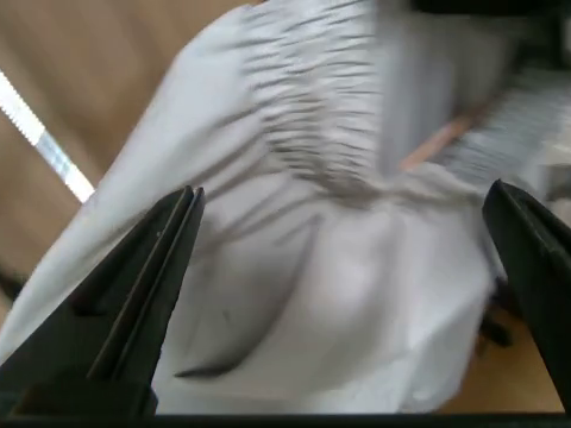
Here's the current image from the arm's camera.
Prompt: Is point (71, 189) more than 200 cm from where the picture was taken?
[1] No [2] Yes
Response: 1

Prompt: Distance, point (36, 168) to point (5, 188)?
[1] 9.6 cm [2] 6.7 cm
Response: 2

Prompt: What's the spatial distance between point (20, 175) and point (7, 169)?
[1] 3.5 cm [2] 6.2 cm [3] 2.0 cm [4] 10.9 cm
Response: 3

